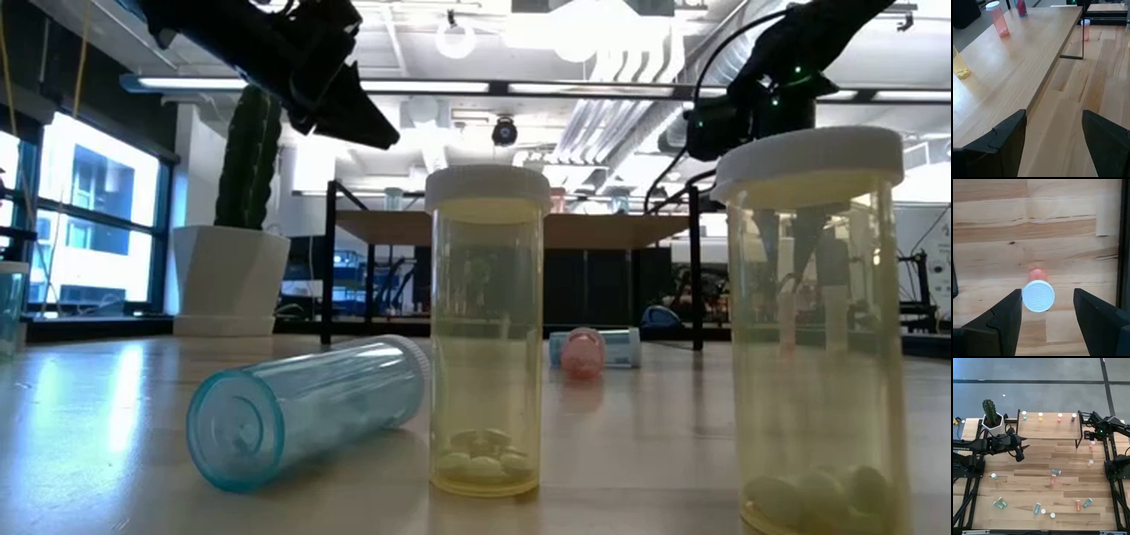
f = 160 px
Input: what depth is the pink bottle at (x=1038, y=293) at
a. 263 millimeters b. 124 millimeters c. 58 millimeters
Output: b
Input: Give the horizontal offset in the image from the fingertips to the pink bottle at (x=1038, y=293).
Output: Left by 8 millimeters.
